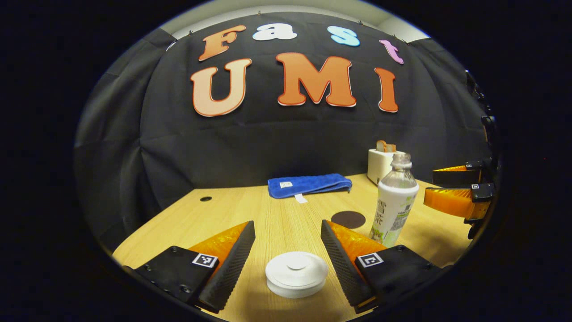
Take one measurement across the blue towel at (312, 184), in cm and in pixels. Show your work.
Real size ~ 36.0 cm
Opposite edges: (268, 189), (350, 180)
Size in the image = sqrt((350 - 268)**2 + (189 - 180)**2) = 82 px
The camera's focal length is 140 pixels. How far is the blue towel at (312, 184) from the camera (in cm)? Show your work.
Distance = focal length * real size / size in the image = 140 * 36.0 / 82 = 61.5 cm
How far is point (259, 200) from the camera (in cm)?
55.1
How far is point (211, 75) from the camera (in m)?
0.49
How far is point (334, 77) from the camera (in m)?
0.51
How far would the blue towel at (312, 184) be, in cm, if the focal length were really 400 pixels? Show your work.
Distance = focal length * real size / size in the image = 400 * 36.0 / 82 = 175.6 cm
